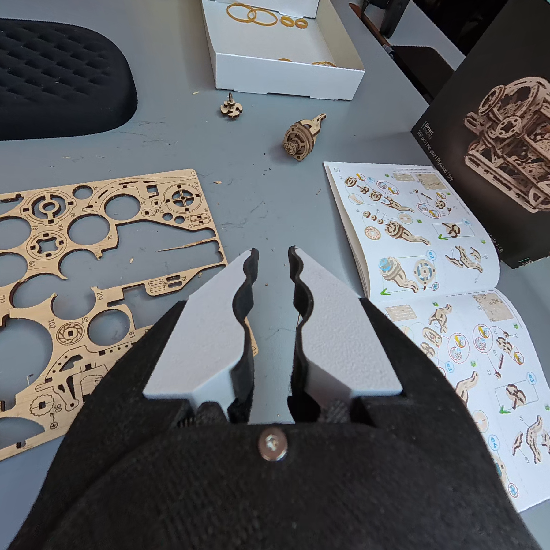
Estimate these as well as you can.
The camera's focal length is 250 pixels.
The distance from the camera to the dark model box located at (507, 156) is 22cm.
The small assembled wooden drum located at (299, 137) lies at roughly 23cm from the camera.
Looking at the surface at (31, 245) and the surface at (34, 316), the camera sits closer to the surface at (34, 316).
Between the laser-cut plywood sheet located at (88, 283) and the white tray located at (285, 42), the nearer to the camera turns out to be the laser-cut plywood sheet.
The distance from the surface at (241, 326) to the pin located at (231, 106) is 25cm.
